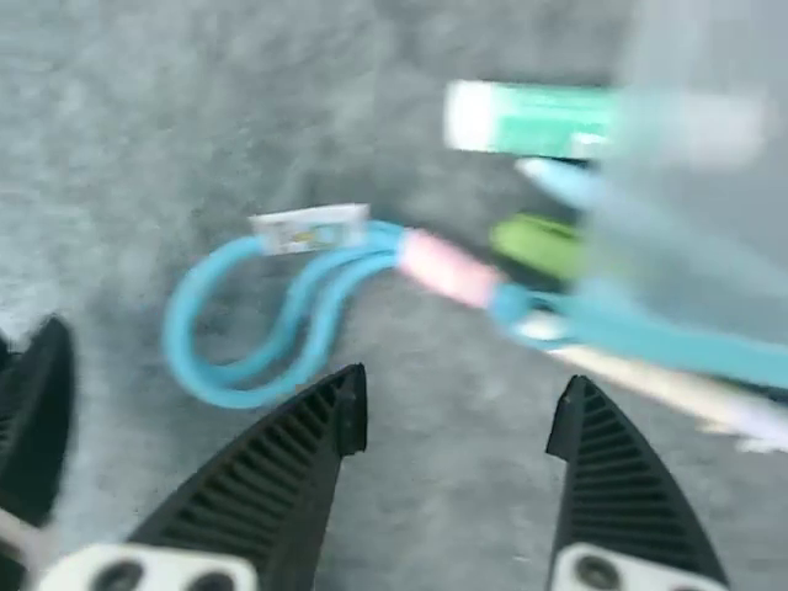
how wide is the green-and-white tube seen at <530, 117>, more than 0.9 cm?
yes
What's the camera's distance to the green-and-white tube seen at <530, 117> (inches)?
6.6 in
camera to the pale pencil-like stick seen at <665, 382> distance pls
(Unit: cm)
17.0 cm
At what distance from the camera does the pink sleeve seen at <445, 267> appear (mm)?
177 mm
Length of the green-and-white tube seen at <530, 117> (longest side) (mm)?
50 mm
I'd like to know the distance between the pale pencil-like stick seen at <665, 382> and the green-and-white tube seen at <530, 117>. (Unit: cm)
9.0 cm
